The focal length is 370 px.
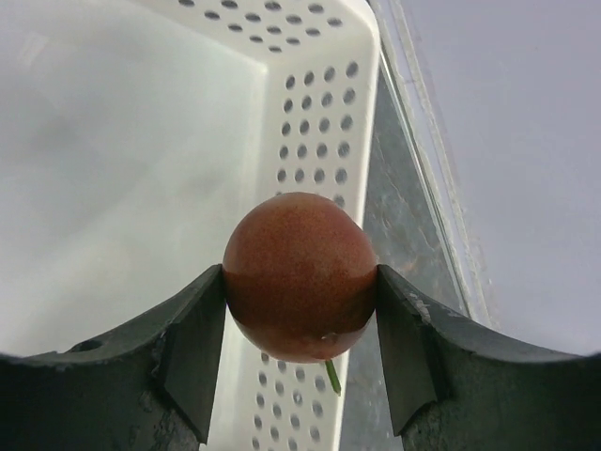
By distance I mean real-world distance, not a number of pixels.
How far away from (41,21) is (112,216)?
87mm

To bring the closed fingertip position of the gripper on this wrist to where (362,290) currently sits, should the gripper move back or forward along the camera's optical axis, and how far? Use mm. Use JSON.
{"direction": "back", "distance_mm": 25}

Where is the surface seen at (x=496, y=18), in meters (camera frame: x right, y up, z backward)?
(0.160, 0.174, -0.306)

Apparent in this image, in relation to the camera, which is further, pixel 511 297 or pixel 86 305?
pixel 511 297

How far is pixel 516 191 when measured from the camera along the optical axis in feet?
1.377

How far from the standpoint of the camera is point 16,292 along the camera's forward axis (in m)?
0.155

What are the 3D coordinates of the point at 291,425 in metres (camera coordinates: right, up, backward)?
(-0.009, -0.120, -0.219)

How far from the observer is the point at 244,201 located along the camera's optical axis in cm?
23.7

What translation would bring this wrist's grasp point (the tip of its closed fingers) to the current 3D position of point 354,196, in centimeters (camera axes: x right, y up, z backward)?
(2.8, 3.4, -4.7)

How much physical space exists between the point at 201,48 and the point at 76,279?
138 mm

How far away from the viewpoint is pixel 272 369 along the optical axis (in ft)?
0.752

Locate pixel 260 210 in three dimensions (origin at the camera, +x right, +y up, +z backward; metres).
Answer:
(-0.017, 0.005, -0.133)

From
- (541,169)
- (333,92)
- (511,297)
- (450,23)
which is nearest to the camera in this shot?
(333,92)

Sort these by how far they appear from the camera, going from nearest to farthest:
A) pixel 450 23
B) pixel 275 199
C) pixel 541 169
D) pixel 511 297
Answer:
pixel 275 199 < pixel 450 23 < pixel 541 169 < pixel 511 297

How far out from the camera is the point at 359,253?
0.418 ft

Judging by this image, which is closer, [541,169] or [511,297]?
[541,169]

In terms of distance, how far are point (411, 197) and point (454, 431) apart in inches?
13.97

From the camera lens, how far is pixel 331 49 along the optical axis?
0.661 feet

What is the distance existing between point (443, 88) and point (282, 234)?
328 mm

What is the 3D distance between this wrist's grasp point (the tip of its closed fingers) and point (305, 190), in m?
0.078

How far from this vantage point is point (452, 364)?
71 millimetres

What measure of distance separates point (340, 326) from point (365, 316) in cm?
1.2

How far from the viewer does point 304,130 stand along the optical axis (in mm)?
217

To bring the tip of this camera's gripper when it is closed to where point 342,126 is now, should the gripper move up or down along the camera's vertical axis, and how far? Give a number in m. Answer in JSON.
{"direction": "up", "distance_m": 0.073}

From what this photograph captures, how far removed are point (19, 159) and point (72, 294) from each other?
0.064 metres

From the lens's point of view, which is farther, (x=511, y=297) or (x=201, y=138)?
(x=511, y=297)

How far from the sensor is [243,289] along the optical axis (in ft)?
0.402
